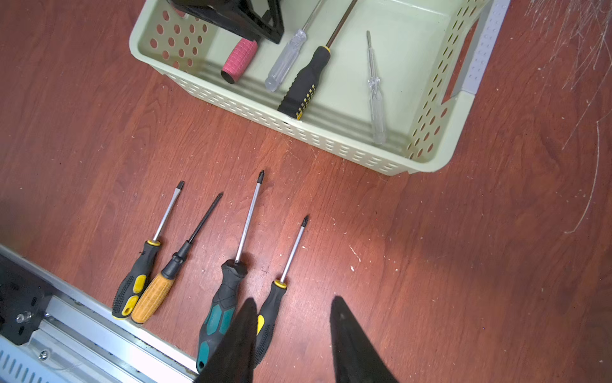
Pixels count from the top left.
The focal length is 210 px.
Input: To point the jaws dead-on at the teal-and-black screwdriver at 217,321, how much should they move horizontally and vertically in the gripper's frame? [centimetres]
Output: Aligning the claw with the teal-and-black screwdriver at 217,321 in the end effector's frame takes 8.3 centimetres left and 12.4 centimetres down.
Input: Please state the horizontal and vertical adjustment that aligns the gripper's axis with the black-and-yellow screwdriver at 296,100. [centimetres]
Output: It's 0.3 centimetres left and 6.4 centimetres up in the gripper's frame.
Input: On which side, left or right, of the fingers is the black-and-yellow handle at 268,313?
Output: I'd say left.
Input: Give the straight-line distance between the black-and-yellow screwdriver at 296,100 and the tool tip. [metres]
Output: It measures 0.198 metres.
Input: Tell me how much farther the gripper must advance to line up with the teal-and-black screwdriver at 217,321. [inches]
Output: The teal-and-black screwdriver at 217,321: 3.1 inches.
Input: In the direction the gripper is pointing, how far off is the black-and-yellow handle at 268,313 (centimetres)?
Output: Around 8.5 centimetres forward.
